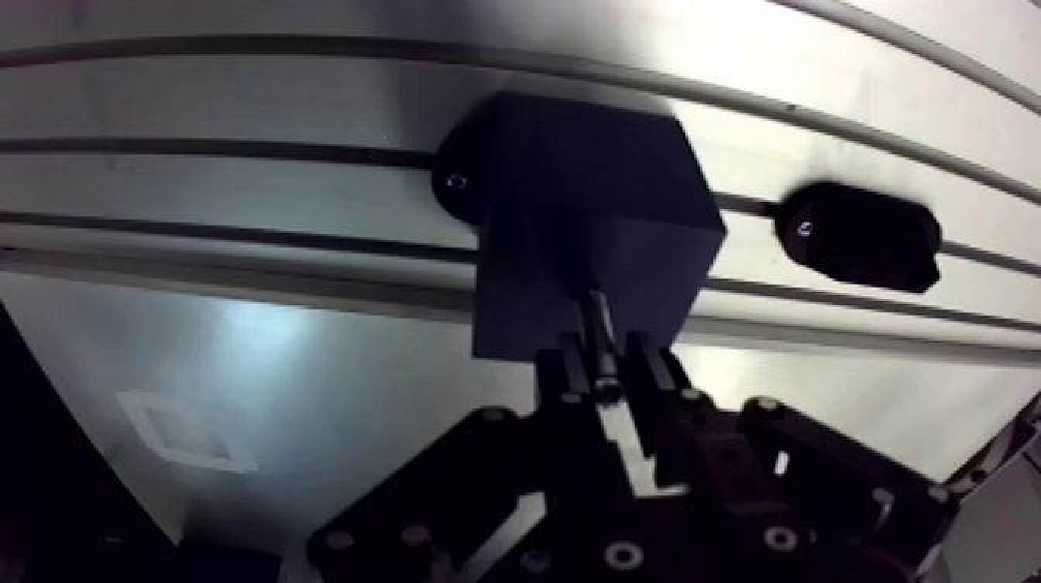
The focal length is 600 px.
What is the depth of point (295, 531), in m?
0.500
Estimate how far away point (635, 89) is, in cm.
21.8
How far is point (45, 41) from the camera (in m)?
0.189
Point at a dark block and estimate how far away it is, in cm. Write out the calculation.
Location: (601, 216)
Opposite edges: (482, 228), (720, 222)
Span in the image = √((720 − 482)² + (228 − 222)²) = 238 px
True span ≈ 7.6 cm
Depth = focal length × true span / span in the image = 600 × 7.6 / 238 = 19.2 cm
